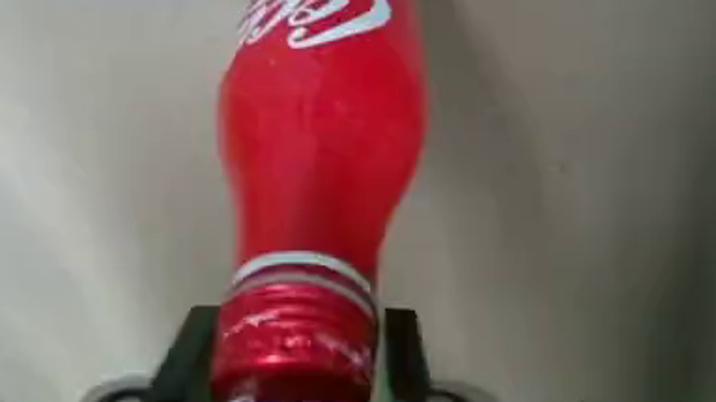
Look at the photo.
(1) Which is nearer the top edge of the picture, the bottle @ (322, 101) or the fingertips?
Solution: the bottle @ (322, 101)
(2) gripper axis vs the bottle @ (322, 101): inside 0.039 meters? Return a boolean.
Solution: false
